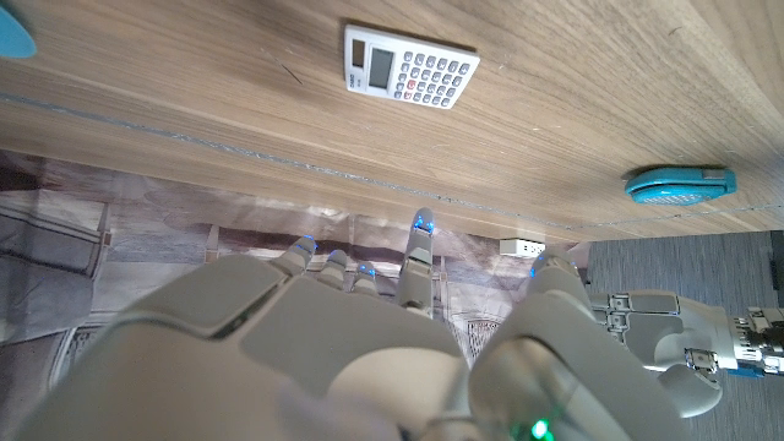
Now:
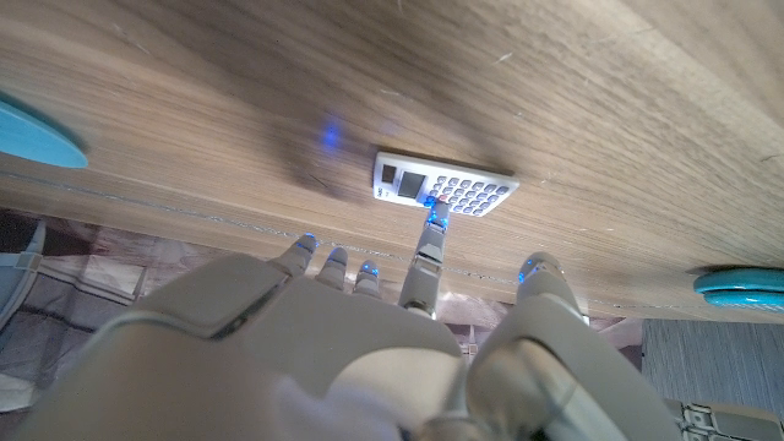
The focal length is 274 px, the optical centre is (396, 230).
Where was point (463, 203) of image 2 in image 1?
[431, 91]
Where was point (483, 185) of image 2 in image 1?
[447, 62]
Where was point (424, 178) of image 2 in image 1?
[392, 56]
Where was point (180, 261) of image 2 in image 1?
[145, 196]
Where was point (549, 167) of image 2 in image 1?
[505, 47]
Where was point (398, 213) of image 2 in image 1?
[371, 117]
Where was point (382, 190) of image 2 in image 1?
[354, 77]
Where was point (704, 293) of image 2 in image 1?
[631, 193]
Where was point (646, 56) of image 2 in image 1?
out of view
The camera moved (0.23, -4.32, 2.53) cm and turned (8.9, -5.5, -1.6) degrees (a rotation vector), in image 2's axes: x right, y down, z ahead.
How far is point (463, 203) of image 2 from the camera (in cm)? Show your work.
Match in image 1: (431, 91)
Lens distortion: small, but non-square pixels can throw off triangulation
Depth ≈ 18.2 cm
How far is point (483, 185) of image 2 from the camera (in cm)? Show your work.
Match in image 1: (447, 62)
Lens distortion: small, but non-square pixels can throw off triangulation
Depth ≈ 16.1 cm
